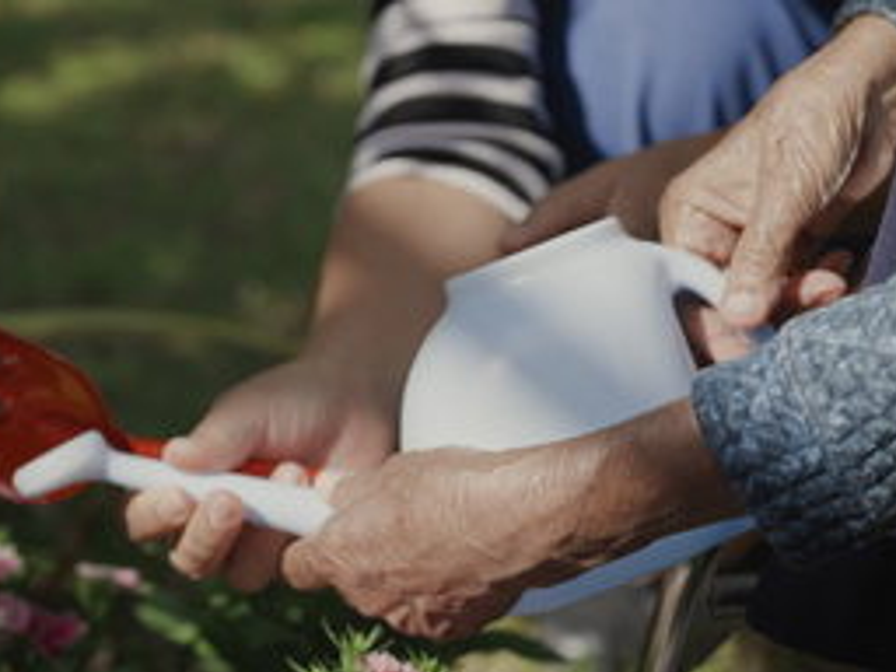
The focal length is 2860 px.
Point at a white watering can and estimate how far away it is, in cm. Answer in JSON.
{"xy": [498, 386], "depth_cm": 111.3}
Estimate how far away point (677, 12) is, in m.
1.26
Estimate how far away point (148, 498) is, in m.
1.15
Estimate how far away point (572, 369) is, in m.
1.10
